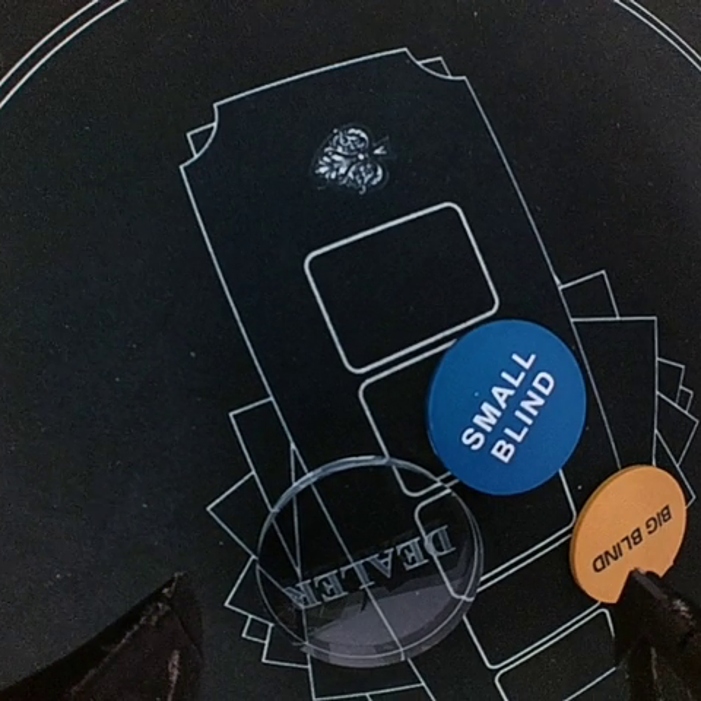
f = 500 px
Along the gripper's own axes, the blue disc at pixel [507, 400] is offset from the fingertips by 26 mm to the right, 21 mm up and 53 mm forward.
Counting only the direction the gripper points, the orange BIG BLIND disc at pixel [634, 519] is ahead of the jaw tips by 47 mm.
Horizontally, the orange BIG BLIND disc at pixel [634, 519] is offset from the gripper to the right.
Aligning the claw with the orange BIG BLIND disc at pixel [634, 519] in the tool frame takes 73 mm to the right and 22 mm down.
